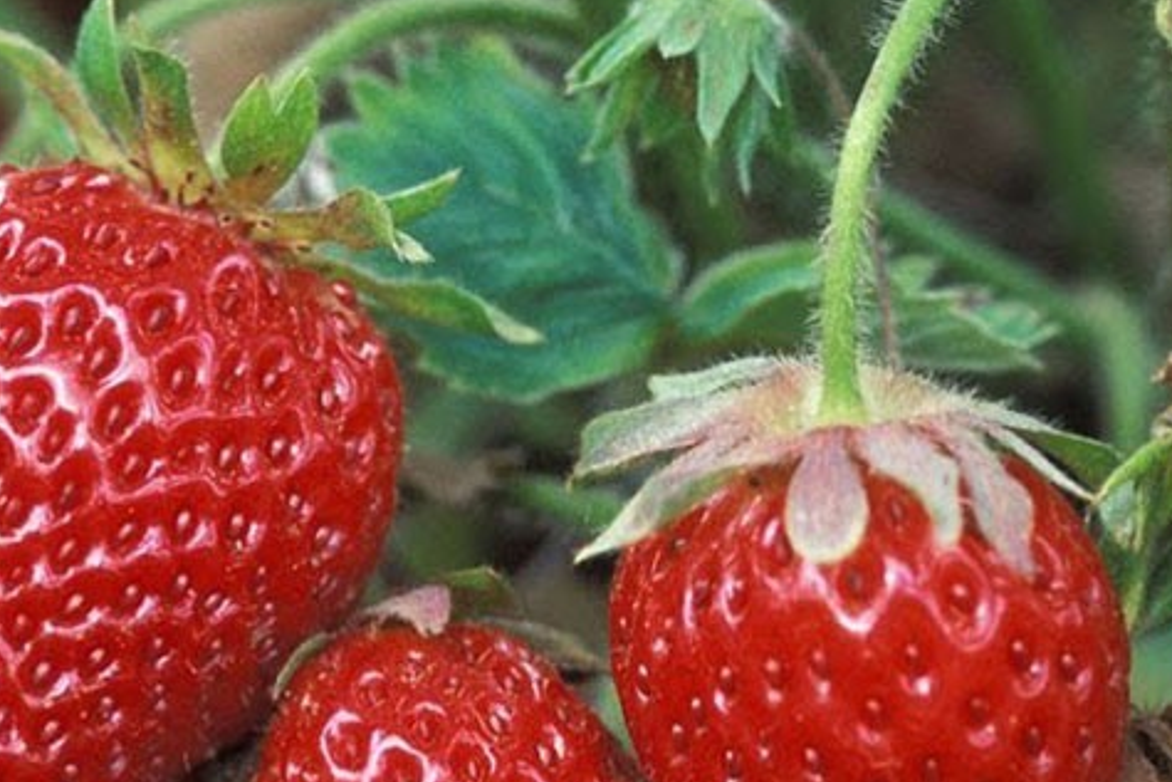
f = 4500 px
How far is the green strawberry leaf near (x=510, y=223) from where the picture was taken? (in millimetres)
~293 mm

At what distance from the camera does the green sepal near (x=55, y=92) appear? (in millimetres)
~263 mm

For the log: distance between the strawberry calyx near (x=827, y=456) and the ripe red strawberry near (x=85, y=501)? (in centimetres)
~4.2 cm

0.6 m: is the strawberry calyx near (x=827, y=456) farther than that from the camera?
no

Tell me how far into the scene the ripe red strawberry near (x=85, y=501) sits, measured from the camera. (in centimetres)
~25.3 cm

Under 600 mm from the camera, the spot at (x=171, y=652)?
yes

